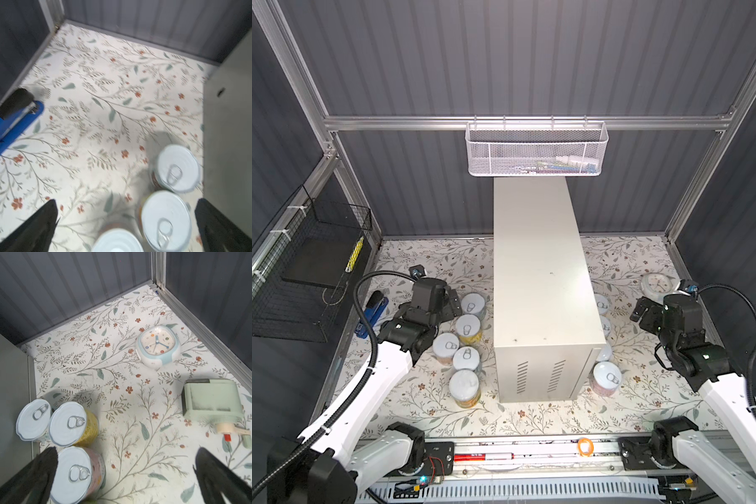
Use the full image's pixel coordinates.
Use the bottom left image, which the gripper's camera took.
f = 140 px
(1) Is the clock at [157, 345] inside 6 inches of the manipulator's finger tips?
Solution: No.
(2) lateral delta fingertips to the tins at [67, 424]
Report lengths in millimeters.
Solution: Left: 105 millimeters.
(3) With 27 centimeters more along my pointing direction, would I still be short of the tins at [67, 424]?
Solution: No.
